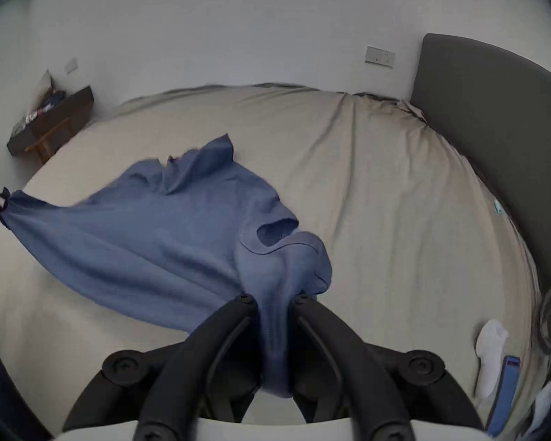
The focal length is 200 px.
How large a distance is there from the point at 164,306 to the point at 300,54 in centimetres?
117.4

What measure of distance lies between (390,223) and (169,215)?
383mm

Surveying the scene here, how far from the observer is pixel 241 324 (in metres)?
0.07

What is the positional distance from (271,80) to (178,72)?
569mm

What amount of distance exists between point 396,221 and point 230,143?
372mm

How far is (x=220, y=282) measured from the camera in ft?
0.69

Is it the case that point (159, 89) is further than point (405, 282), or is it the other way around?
point (159, 89)

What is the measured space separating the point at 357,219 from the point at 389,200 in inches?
3.97

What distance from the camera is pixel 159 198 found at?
32.7cm

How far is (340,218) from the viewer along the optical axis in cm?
32.6

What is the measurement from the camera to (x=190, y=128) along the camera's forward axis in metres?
0.55

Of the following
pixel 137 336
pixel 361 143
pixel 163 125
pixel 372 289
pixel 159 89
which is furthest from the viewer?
pixel 159 89

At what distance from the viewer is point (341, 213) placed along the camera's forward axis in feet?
1.09

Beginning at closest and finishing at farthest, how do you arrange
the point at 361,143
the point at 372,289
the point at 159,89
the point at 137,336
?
1. the point at 137,336
2. the point at 372,289
3. the point at 361,143
4. the point at 159,89

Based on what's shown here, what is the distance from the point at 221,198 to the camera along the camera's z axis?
12.78 inches

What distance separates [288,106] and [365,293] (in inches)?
27.81

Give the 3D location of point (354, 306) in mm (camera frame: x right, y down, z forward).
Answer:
(102, 113, 231)

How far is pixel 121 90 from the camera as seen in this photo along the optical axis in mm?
896

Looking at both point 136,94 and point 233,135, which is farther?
point 136,94

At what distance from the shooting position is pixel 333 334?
0.07 meters

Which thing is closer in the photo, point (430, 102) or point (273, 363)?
point (273, 363)

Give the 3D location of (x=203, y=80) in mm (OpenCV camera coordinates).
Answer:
(-426, -818, 920)

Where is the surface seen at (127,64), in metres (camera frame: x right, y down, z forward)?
(-0.968, -0.994, 0.760)
